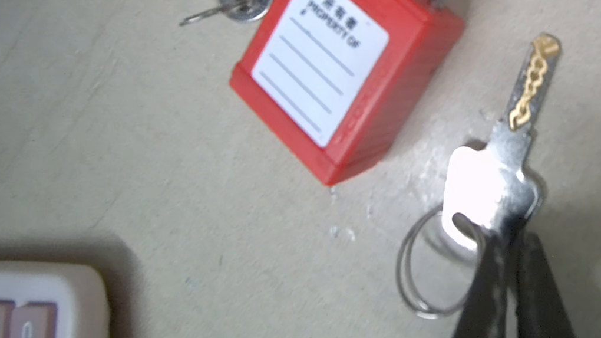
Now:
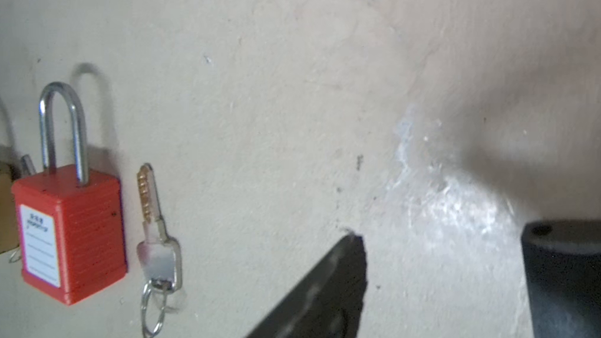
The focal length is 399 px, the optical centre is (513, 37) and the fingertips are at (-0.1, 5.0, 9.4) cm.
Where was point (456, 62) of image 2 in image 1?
out of view
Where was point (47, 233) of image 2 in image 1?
[353, 50]
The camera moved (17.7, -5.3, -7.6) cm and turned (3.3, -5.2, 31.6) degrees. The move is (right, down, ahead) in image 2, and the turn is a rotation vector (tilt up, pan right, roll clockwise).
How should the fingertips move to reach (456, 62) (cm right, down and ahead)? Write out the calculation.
In image 1: out of view, so can't triangulate
Depth by eye ≈ 11.5 cm
Right of the camera = (x - centre x) × depth / focal length = (456 - 513) × 11.5 / 399 = -1.6 cm
Down from the camera = (y - centre y) × depth / focal length = (62 - 37) × 11.5 / 399 = 0.7 cm
From the fingertips = (right, down, depth) - fingertips = (-1.6, 0.7, 11.5) - (-0.1, 5.0, 9.4) = (-1.5, -4.3, 2.1) cm
Would the fingertips close on that exact spot? no
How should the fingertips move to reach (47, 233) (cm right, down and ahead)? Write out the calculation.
In image 1: (353, 50)
Lens distortion: small
Without the rotation = (353, 50) rotated by (-3.3, 5.2, -31.6) degrees = (426, 142)
Disparity in x = 426 - 47 = 379 px
Pixels from centre = 426 - 513 = -87 px
Depth = (focal length × move right - pixels from centre × move ahead) / disparity = (399 × 17.7 - (-87) × (-7.6)) / 379 = (7062.3 - 661.2) / 379 = 6401.1 / 379 = 16.9 cm
Right of the camera ≈ -19.8 cm
Down from the camera ≈ 7.8 cm
From the fingertips = (right, down, depth) - fingertips = (-19.8, 7.8, 16.9) - (-0.1, 5.0, 9.4) = (-19.7, 2.8, 7.5) cm
Would the fingertips close on that exact spot? no
